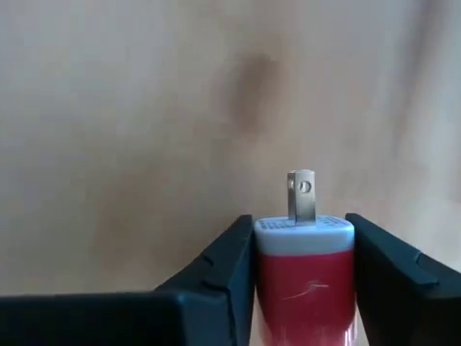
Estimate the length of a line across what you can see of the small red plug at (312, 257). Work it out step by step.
Real size ≈ 2.6 cm
Edges: (259, 258), (353, 257)
Apparent size = √((353 − 259)² + (258 − 257)²) = 94 px
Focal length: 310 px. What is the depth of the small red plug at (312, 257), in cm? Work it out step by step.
Depth = focal length × real size ÷ apparent size = 310 × 2.6 ÷ 94 = 8.6 cm
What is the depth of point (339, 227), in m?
0.087
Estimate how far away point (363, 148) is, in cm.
14.2
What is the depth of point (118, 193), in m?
0.101
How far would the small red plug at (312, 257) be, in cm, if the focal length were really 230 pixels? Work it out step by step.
Depth = focal length × real size ÷ apparent size = 230 × 2.6 ÷ 94 = 6.4 cm
